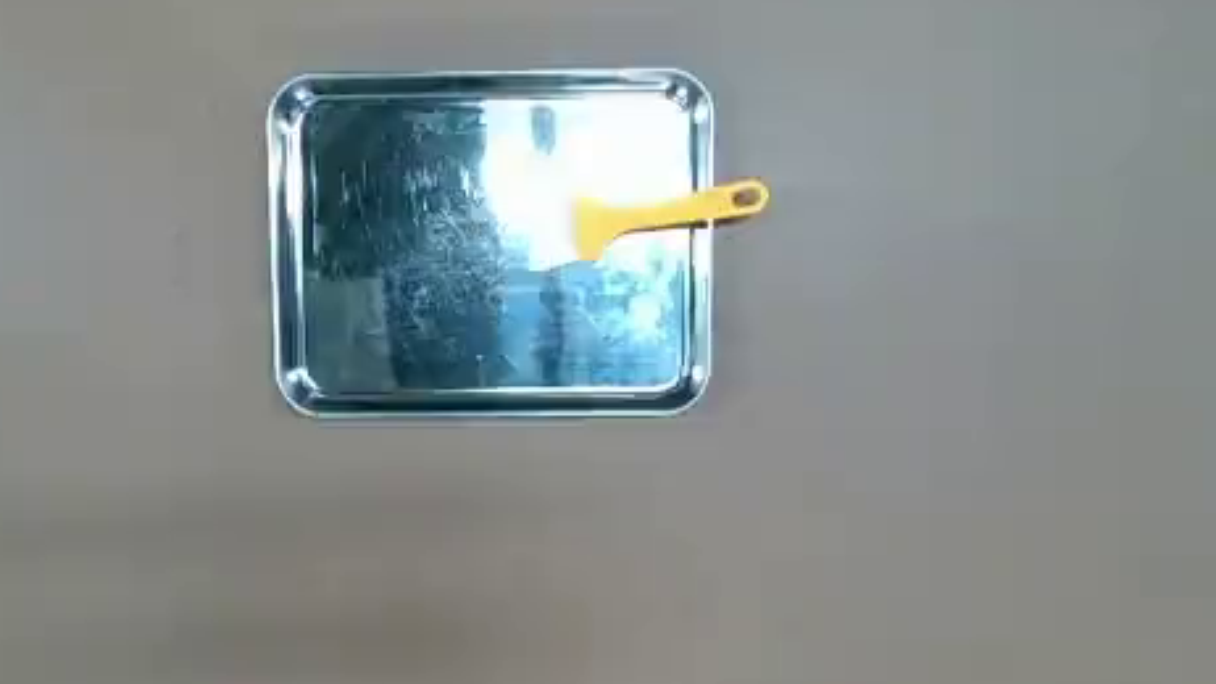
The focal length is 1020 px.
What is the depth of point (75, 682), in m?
0.678
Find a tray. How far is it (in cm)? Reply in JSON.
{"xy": [454, 282], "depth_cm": 63.5}
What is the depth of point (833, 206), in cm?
62.2
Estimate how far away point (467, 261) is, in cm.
63.3
